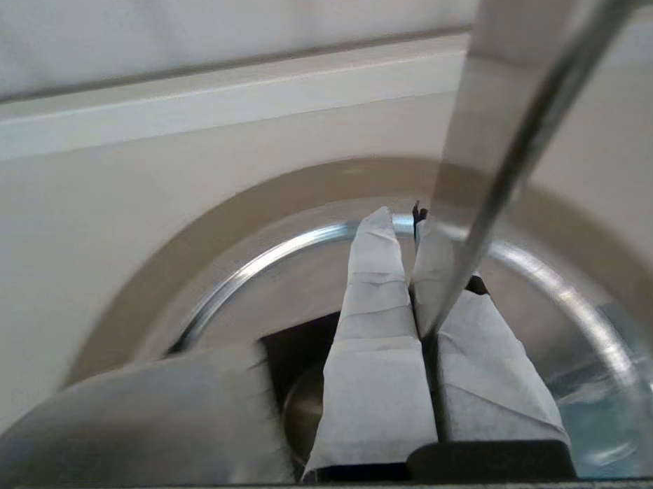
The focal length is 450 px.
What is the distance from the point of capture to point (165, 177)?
280mm

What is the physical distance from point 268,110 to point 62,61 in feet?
0.384

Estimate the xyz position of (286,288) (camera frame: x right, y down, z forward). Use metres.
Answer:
(-0.020, 0.023, 0.235)

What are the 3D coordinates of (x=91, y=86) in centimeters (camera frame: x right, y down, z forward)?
(-14.2, -9.6, 28.8)

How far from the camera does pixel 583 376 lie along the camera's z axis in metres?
0.200

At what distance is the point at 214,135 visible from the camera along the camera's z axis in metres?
0.290

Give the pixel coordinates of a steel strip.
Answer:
(516, 131)

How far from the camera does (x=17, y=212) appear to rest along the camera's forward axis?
27.9 cm

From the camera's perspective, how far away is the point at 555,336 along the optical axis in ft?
0.686

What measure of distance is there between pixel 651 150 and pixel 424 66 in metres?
0.141

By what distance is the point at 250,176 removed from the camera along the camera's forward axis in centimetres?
27.3

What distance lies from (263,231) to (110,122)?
0.123 metres

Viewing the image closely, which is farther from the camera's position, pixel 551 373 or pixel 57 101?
pixel 57 101

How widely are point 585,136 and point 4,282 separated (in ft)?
1.104

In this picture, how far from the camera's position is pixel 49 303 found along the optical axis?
0.253m

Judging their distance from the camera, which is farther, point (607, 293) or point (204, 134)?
point (204, 134)

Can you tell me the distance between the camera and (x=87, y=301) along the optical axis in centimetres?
25.1
